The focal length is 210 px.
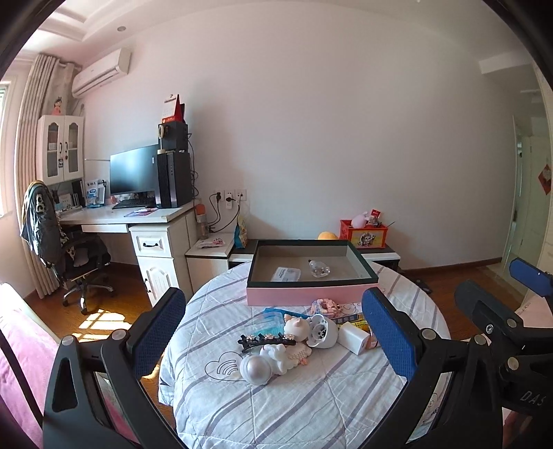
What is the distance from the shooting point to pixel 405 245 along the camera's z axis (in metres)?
1.671

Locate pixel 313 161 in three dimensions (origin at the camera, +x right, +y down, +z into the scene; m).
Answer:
(0.307, -0.495, 1.512)

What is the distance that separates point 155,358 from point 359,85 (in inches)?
74.00

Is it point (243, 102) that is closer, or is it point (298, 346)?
point (298, 346)

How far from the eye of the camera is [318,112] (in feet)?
4.614

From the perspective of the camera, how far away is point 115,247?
1.834 metres

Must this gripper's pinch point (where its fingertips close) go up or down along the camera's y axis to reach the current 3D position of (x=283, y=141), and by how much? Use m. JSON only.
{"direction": "up", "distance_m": 0.667}

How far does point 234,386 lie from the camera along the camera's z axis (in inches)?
9.21

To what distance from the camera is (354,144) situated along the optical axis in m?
1.461

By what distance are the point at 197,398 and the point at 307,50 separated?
1989 mm

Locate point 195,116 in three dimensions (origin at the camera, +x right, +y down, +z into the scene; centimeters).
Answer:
(-60.2, -87.6, 143.5)

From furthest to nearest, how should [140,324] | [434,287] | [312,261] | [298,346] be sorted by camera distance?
[434,287] > [312,261] > [298,346] > [140,324]

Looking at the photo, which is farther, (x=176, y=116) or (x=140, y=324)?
(x=176, y=116)

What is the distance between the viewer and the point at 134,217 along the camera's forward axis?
1.134 m

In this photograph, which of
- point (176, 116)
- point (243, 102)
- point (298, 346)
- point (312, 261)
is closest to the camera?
point (298, 346)

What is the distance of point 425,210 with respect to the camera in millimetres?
1568

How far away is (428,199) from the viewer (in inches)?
60.56

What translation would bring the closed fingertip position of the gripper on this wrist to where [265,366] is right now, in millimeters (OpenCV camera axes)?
(-9, 154, 114)

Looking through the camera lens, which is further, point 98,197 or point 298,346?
point 98,197

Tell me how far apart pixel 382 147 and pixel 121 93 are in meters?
2.436

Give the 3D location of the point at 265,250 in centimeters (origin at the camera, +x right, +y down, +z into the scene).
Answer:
(-2.0, 6.8, 64.0)

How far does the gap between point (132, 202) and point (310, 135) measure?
1.529 m

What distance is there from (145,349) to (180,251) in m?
1.337

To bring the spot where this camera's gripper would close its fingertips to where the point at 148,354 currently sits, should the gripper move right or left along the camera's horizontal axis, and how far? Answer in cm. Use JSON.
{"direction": "left", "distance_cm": 4.9}

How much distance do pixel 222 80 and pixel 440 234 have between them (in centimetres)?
240.8

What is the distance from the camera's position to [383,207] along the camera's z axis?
1585mm

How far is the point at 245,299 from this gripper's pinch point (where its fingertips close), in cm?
34.5
